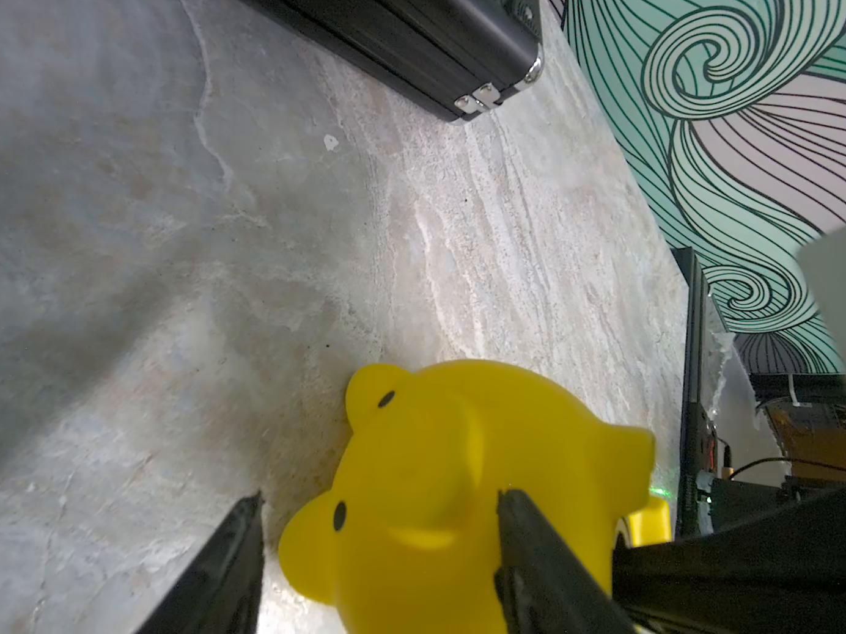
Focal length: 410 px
Q: Along the gripper's pointing direction, would the yellow piggy bank at (466, 431) lie beyond a 0.05m advance?
A: no
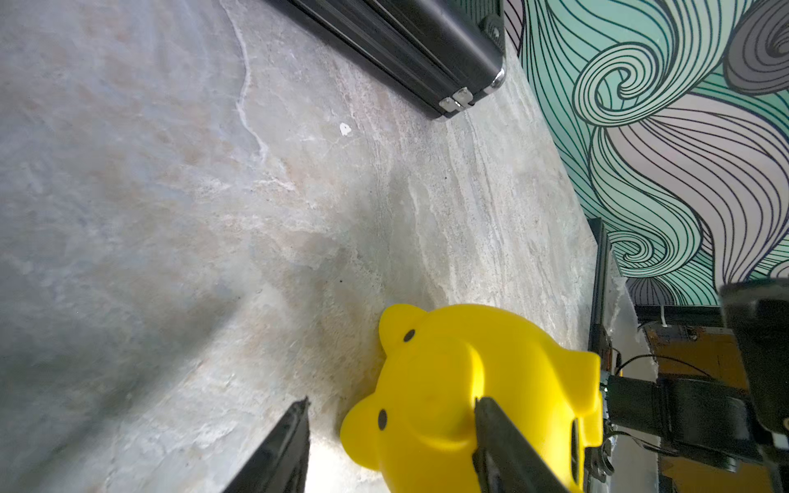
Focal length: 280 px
Q: Along the gripper's pointing direction, would the black case at (434, 43) lie beyond a 0.23m advance?
A: no
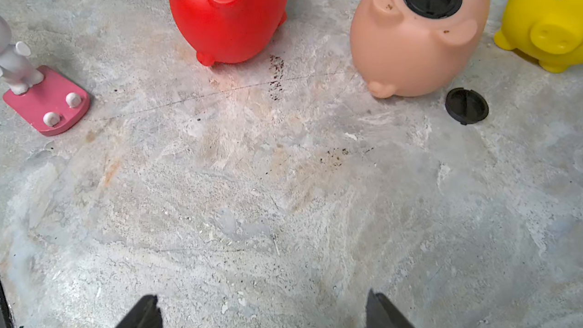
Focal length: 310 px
Q: Along the gripper's pointing direction, would the yellow pig at (582, 1) lie beyond a 0.4m advance?
A: no
